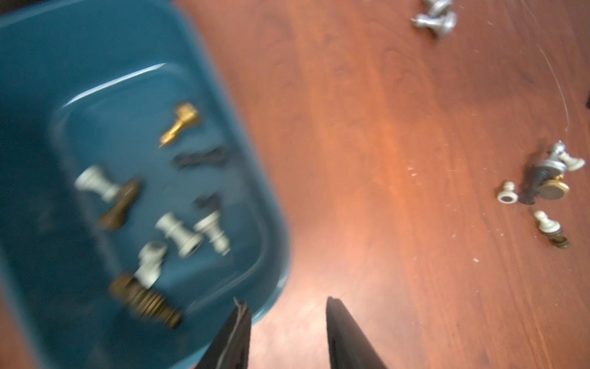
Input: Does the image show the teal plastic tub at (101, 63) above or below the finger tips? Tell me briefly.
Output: In the image, the teal plastic tub at (101, 63) is above the finger tips.
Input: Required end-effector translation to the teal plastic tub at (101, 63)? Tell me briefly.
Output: Should be 6.6 inches left, 3.9 inches up and 5.8 inches forward.
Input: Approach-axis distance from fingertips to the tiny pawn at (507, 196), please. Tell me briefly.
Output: 5.9 inches in the pointing direction.
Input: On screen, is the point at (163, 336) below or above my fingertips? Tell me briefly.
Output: The point at (163, 336) appears below the fingertips in the photo.
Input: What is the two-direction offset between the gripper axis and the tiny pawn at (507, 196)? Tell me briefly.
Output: Move the gripper 10.0 inches right and 1.2 inches down.
